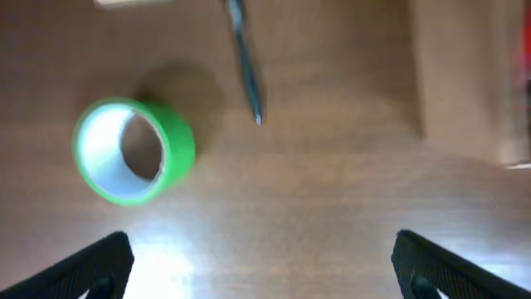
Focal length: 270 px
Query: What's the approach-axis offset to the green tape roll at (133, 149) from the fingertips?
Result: Depth-wise, along the approach, the green tape roll at (133, 149) lies in front of the fingers by 6.9 inches.
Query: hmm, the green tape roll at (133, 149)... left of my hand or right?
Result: To center on the green tape roll at (133, 149), the arm must translate left.
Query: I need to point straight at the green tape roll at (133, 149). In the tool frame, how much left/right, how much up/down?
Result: To center the green tape roll at (133, 149) on the tool axis, the gripper moves 5.3 inches left and 1.9 inches down.
